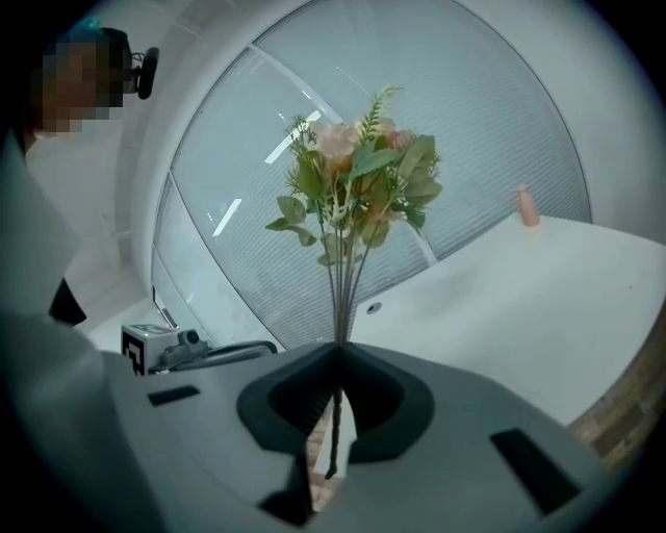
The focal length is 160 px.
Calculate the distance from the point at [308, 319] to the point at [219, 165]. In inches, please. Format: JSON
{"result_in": 41.2}
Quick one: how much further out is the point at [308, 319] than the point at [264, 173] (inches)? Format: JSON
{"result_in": 8.6}
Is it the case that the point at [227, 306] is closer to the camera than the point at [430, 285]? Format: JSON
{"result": false}
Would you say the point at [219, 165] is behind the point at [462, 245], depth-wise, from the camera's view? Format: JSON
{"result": true}
